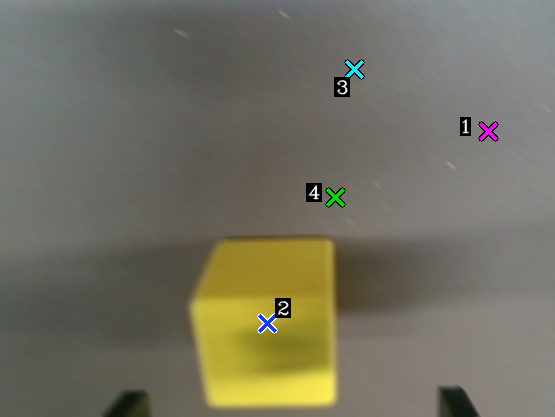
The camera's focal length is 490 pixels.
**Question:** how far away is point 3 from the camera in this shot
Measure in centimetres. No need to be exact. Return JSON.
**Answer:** {"estimate_cm": 19}

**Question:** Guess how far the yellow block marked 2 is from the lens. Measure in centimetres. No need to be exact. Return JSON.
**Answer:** {"estimate_cm": 18}

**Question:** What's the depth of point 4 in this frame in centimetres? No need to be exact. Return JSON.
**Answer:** {"estimate_cm": 21}

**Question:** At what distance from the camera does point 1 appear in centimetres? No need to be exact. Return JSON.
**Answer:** {"estimate_cm": 19}

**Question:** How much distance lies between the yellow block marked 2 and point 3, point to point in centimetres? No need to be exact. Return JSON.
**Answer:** {"estimate_cm": 10}

